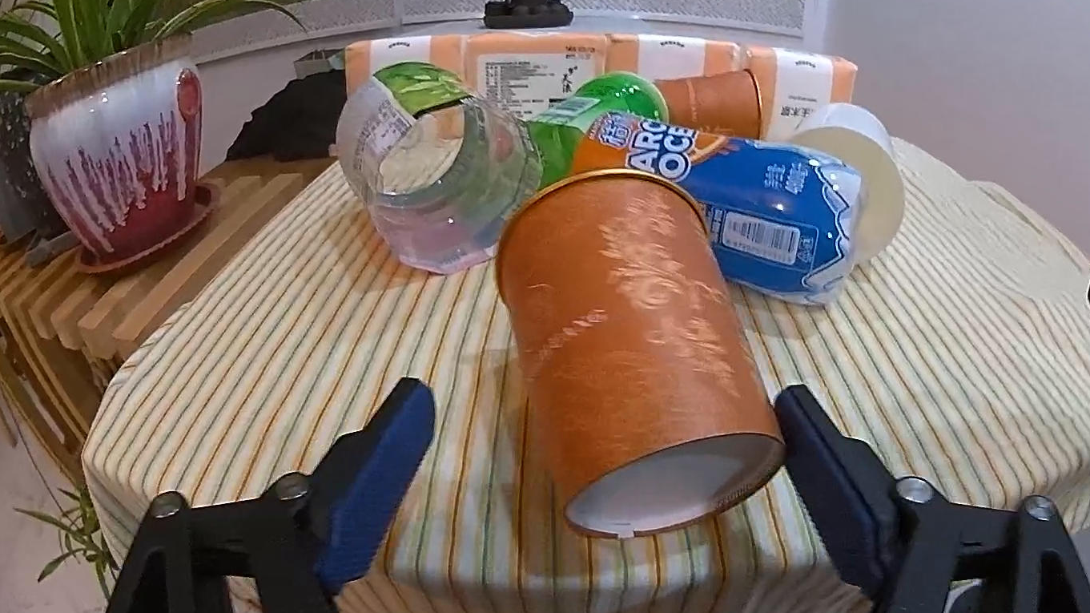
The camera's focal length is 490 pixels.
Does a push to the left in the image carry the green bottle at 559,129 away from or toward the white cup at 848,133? Away from.
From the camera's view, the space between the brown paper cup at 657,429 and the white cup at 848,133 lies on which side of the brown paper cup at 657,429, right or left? Right.
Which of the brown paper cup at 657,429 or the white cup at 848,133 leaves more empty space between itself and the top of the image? The brown paper cup.
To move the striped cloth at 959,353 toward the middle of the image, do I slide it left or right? Left.
